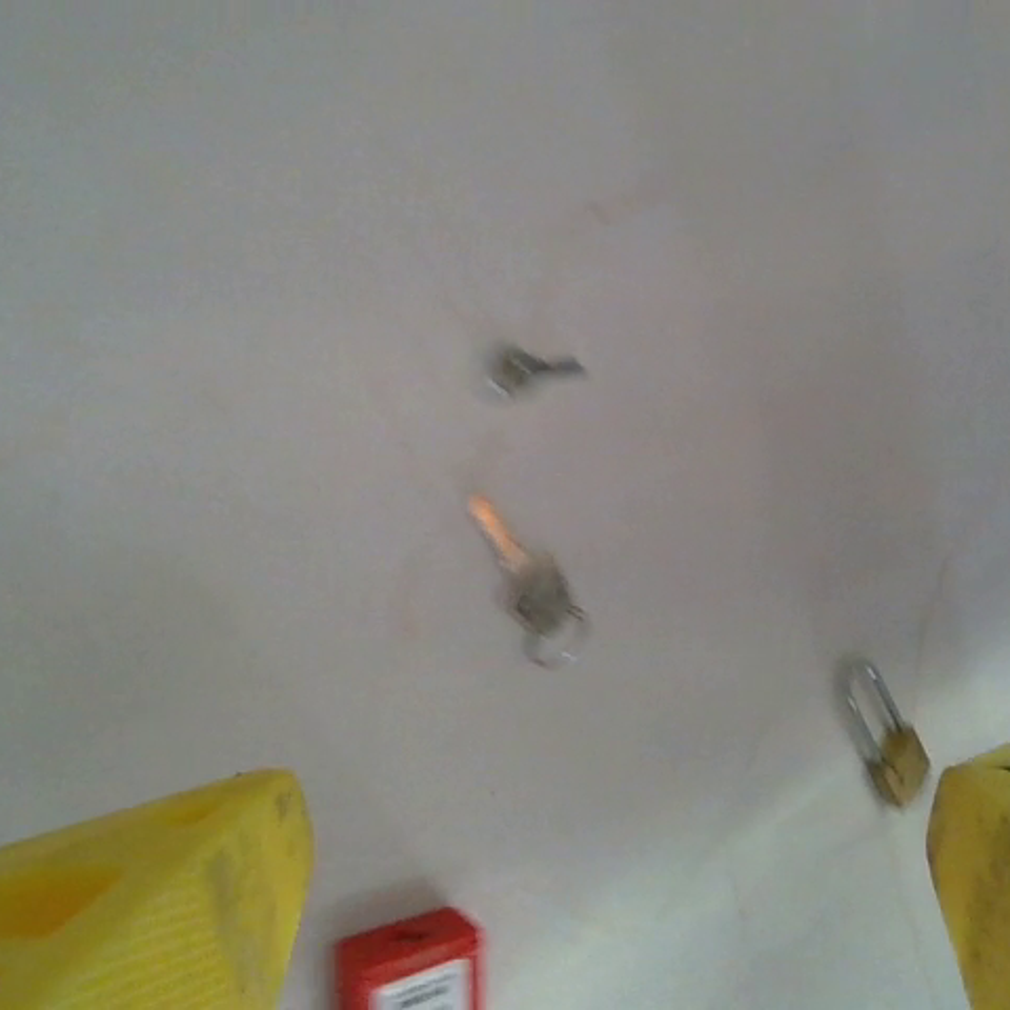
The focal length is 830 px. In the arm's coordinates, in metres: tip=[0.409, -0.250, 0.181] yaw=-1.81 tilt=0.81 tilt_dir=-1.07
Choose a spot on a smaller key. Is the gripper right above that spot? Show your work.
Smaller key: pixel (531, 371)
Spot straight below the gripper: (251, 666)
Offset right in the picture ≈ 0.086 m
Offset up in the picture ≈ 0.089 m
Picture right, in the arm's axes = (cos(yaw), sin(yaw)) = (cos(-1.81), sin(-1.81)) = (-0.237, -0.972)
Picture up, in the arm's axes = (-sin(yaw), cos(yaw)) = (0.972, -0.237)
Move = offset right × picture right + offset up × picture up = 0.086 × (-0.237, -0.972) + 0.089 × (0.972, -0.237) = (0.066, -0.105) m
Target = tip + move = (0.409, -0.250) + (0.066, -0.105) = (0.475, -0.355) m
Distance to move = √(0.066² + (-0.105)²) = 0.124 m
Lined up (within 0.02 m)? 0.124 ≥ 0.02, so no
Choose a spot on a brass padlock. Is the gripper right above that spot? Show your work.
Brass padlock: pixel (886, 737)
Spot straight below the gripper: (251, 666)
Offset right in the picture ≈ 0.281 m
Offset up in the picture ≈ -0.059 m
Picture right, in the arm's axes = (cos(yaw), sin(yaw)) = (cos(-1.81), sin(-1.81)) = (-0.237, -0.972)
Picture up, in the arm's axes = (-sin(yaw), cos(yaw)) = (0.972, -0.237)
Move = offset right × picture right + offset up × picture up = 0.281 × (-0.237, -0.972) + (-0.059) × (0.972, -0.237) = (-0.124, -0.259) m
Target = tip + move = (0.409, -0.250) + (-0.124, -0.259) = (0.285, -0.509) m
Distance to move = √((-0.124)² + (-0.259)²) = 0.287 m
Lined up (within 0.02 m)? 0.287 ≥ 0.02, so no
